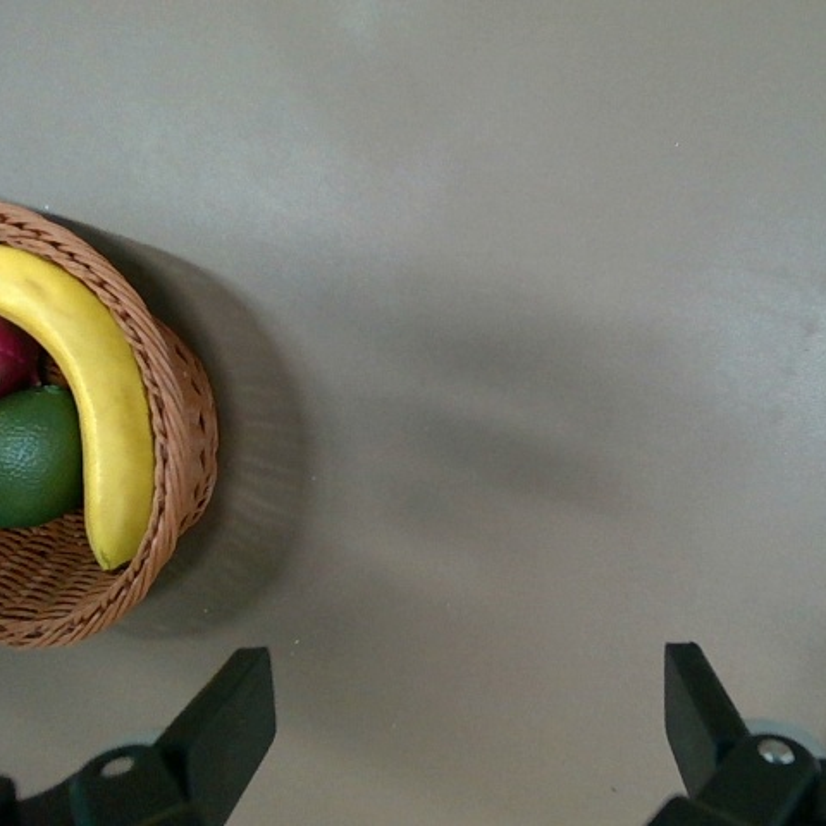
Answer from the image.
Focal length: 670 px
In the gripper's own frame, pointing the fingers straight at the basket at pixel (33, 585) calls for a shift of 0.280 m left and 0.071 m down.
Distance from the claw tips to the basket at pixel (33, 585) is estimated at 0.372 m.
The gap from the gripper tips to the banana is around 0.325 m.
